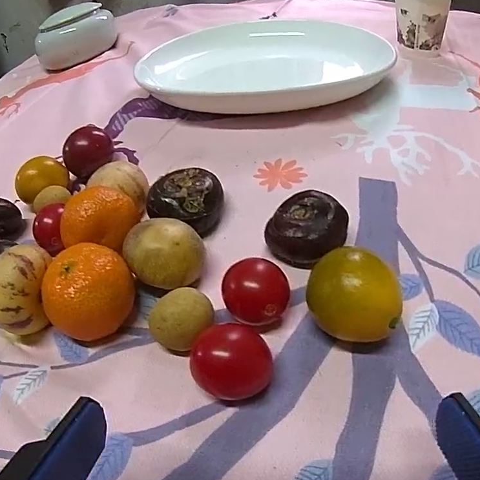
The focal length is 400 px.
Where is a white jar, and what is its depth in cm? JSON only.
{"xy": [75, 34], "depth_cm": 45.3}
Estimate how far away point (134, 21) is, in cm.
59.8
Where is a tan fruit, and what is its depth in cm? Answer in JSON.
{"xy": [165, 252], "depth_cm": 17.8}
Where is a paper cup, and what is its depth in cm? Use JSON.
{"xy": [423, 8], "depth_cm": 33.6}
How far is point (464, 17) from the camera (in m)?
0.500
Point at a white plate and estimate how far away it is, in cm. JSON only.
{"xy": [269, 66], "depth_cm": 37.3}
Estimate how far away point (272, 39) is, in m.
0.414
